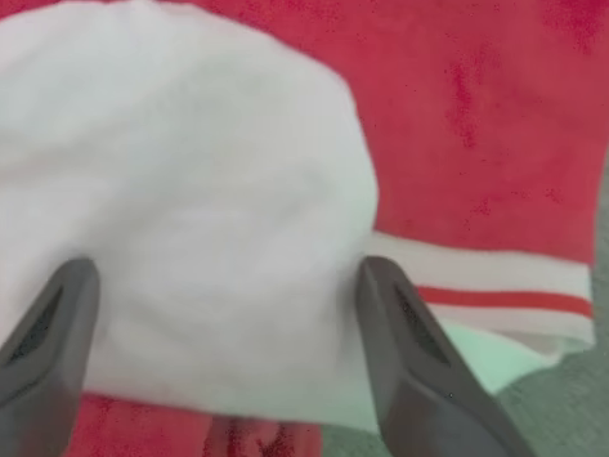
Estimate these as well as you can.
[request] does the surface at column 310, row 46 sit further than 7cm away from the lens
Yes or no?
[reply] Yes.
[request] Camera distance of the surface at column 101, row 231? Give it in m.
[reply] 0.100
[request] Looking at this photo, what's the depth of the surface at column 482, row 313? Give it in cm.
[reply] 12.5
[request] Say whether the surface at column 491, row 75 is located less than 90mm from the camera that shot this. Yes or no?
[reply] No.
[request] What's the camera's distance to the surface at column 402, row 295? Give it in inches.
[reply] 3.9
